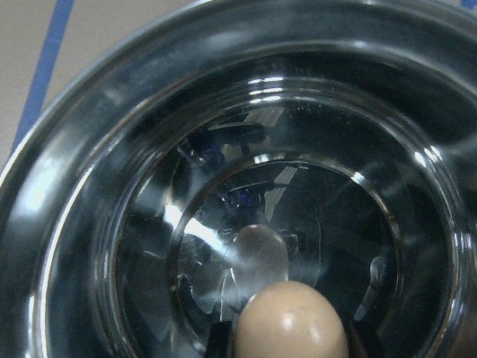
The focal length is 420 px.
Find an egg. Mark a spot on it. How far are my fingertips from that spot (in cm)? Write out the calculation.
Where the fingertips would meet: pixel (289, 346), depth: about 16.0 cm
Egg: pixel (289, 341), depth: about 14.3 cm
Forward = object depth - fingertip depth = 14.3 - 16.0 = -1.7 cm
Right of the fingertips: about -0.1 cm
Down from the fingertips: about -0.8 cm
Distance = sqrt(forward^2 + right^2 + down^2) = sqrt((-1.7)^2 + (-0.1)^2 + (-0.8)^2) = 1.9 cm
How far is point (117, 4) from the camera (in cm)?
25.9
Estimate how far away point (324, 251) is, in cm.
24.1
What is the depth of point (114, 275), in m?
0.199
